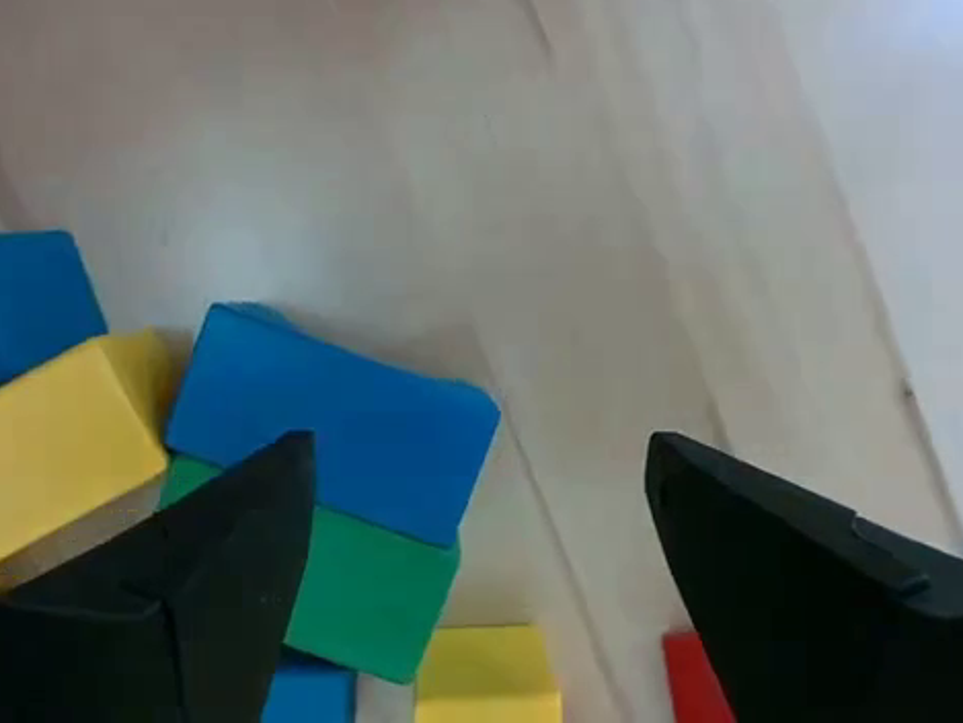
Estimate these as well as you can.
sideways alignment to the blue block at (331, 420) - left: 3.1 cm
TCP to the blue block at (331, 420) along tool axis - 2.1 cm
